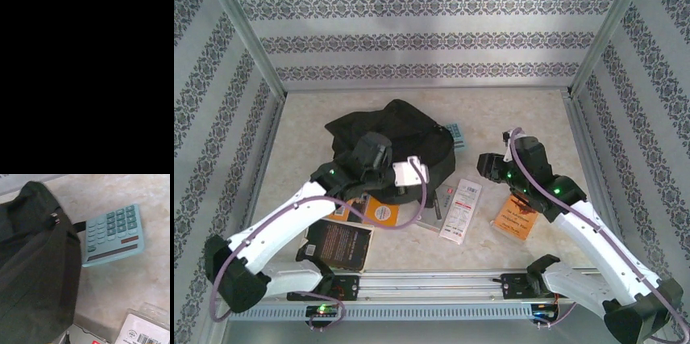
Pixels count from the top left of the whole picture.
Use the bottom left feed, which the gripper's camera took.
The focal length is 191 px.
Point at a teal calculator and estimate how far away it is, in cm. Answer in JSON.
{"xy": [113, 235], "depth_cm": 37.6}
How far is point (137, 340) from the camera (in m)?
0.306
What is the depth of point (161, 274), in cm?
33.3
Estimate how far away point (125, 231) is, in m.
0.368
